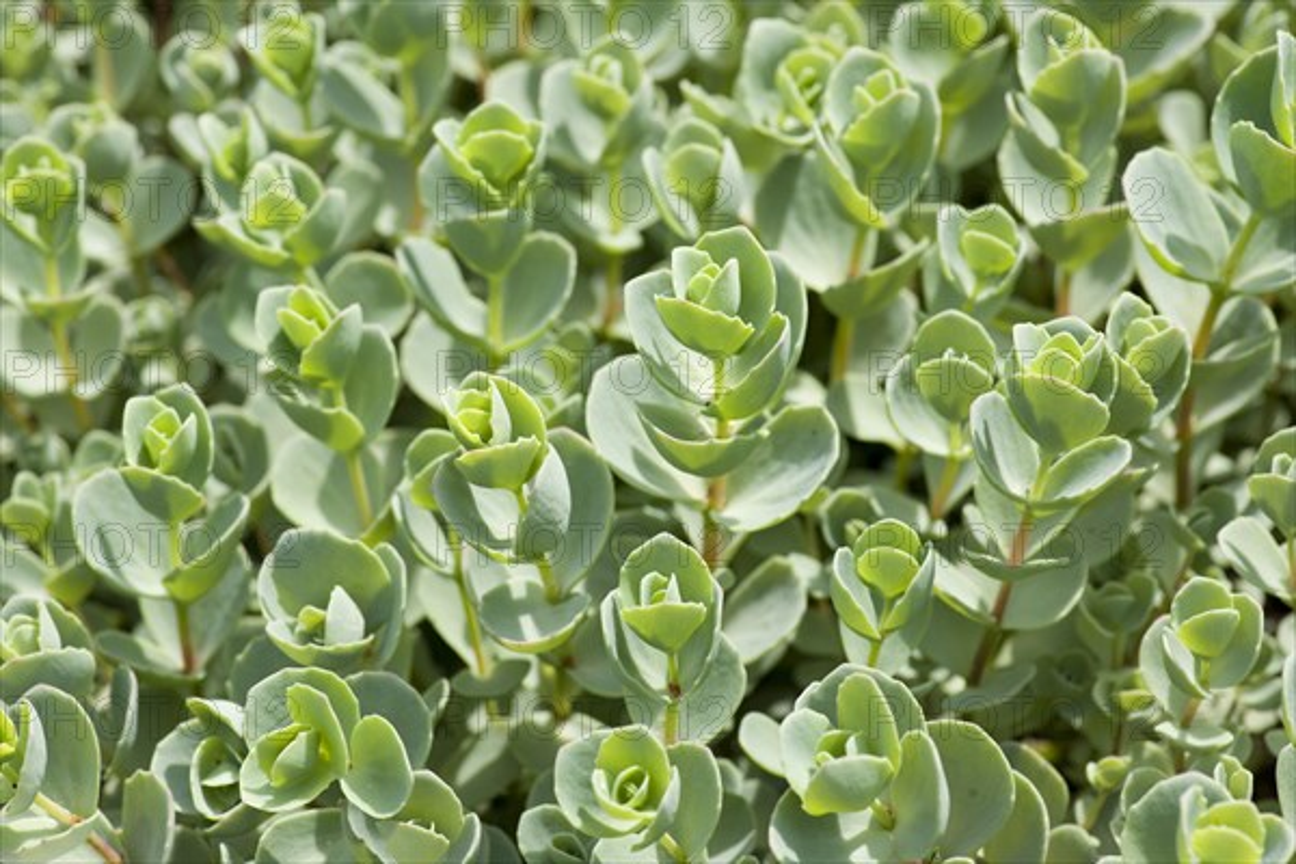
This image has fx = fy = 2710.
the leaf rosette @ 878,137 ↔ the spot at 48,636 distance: 0.149 metres.
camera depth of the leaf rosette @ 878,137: 0.425 metres.
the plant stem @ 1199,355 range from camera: 0.435 metres.
